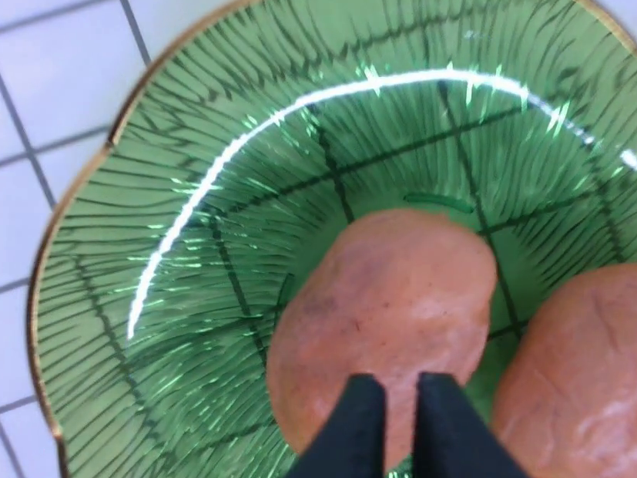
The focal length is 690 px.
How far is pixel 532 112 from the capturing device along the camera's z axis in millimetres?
254

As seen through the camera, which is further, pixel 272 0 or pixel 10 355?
pixel 10 355

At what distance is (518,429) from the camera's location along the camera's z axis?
223 mm

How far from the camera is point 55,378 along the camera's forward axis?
0.236m

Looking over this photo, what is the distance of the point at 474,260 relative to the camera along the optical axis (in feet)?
0.683

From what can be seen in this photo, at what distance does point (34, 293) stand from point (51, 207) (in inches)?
1.28

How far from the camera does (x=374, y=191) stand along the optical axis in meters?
0.257

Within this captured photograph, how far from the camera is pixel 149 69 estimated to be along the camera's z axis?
235 mm

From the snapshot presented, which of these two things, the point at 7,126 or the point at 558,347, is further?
the point at 7,126

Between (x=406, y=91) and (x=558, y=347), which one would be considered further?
(x=406, y=91)

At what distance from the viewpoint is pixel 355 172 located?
0.841 feet

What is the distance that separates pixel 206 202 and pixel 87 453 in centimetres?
9.2

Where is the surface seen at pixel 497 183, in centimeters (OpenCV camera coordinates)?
(6.8, -2.1, 25.9)

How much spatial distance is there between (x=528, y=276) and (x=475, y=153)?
0.052 meters

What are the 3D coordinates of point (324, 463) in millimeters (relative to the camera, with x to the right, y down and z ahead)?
(1, 28, 85)

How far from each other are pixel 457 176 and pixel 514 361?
72mm

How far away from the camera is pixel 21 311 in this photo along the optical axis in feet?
0.840

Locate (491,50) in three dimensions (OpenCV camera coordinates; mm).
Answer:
(62, -67, 245)

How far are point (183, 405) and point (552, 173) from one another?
16.1cm

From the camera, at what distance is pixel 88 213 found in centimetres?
24.1

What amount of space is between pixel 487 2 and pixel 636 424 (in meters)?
0.149
